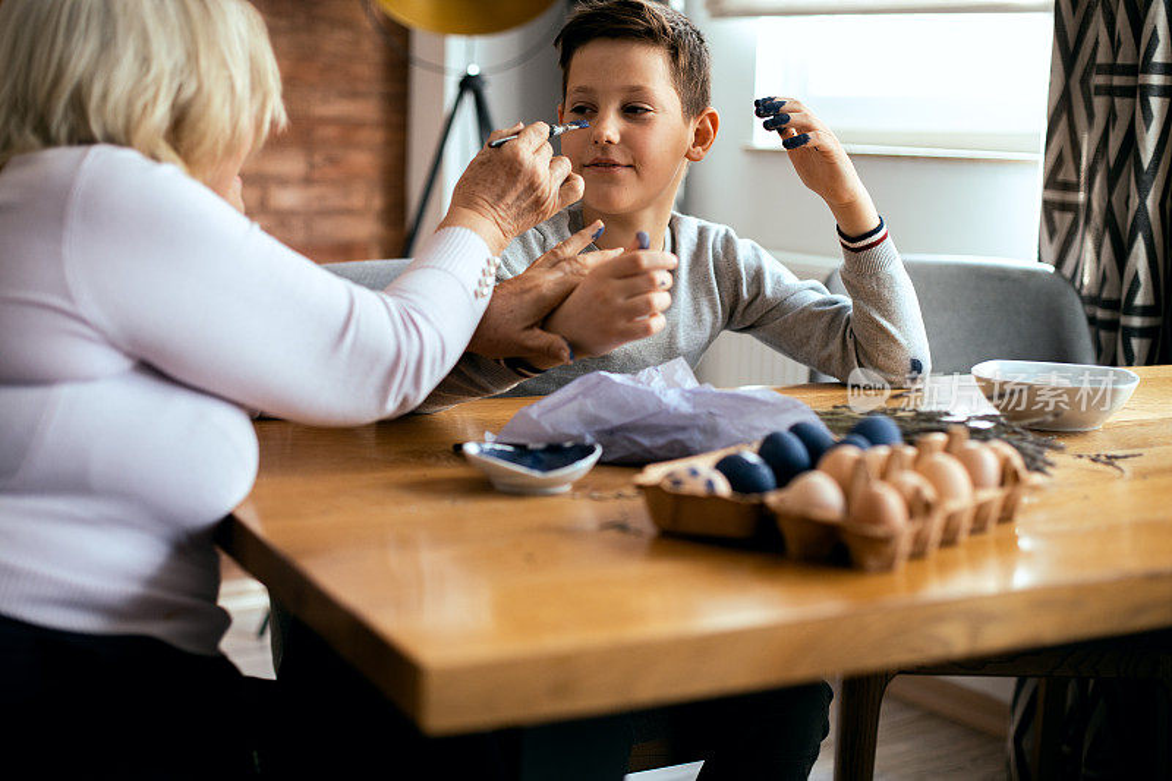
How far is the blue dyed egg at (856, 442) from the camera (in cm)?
101.6
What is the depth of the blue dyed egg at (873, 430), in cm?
106.3
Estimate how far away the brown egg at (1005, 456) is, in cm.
99.8
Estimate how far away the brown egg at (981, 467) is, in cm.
97.9
